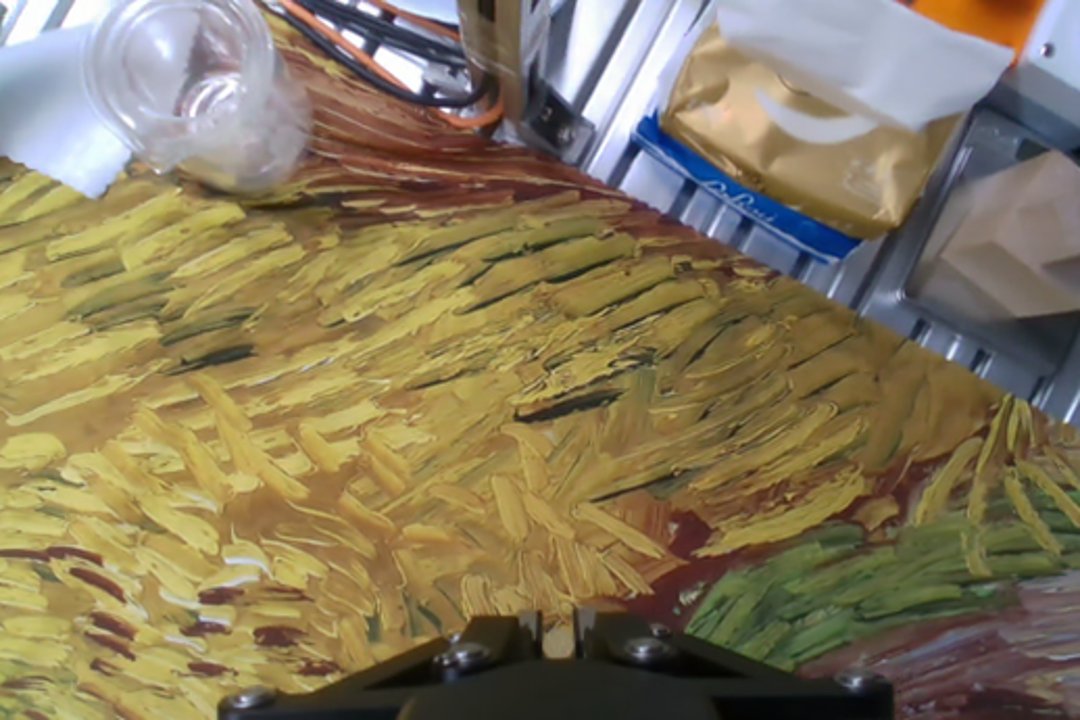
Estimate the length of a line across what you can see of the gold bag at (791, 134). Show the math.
Physical size ≈ 13.2 cm
Edge pixels: (673, 90), (923, 183)
Size in pixels = √((923 - 673)² + (183 - 90)²) = 267 px
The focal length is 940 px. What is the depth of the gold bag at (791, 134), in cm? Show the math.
Distance from the camera = focal length × physical size / size in pixels = 940 × 13.2 / 267 = 46.5 cm
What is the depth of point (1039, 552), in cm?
55.2
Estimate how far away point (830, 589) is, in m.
0.544
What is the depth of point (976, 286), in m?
0.531
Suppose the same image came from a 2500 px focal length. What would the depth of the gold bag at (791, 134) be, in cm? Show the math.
Distance from the camera = focal length × physical size / size in pixels = 2500 × 13.2 / 267 = 123.6 cm
